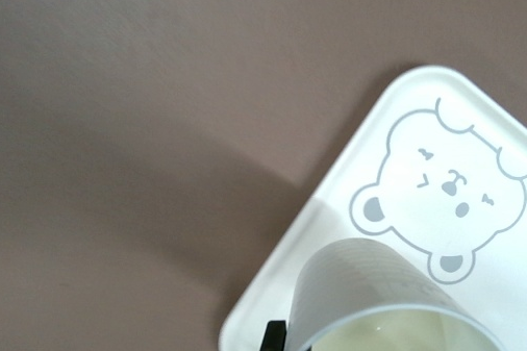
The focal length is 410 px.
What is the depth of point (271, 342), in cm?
14.2
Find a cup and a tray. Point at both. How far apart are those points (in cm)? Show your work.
Cup: at (365, 279), depth ≈ 14.9 cm
Tray: at (441, 178), depth ≈ 24.1 cm
Gap across the image ≈ 7.2 cm
Depth gap = 24.1 - 14.9 = 9.2 cm
Total distance = √(gap across the image² + depth gap²) = √(7.2² + 9.2²) = 11.7 cm
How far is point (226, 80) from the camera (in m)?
0.22
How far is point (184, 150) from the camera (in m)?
0.23
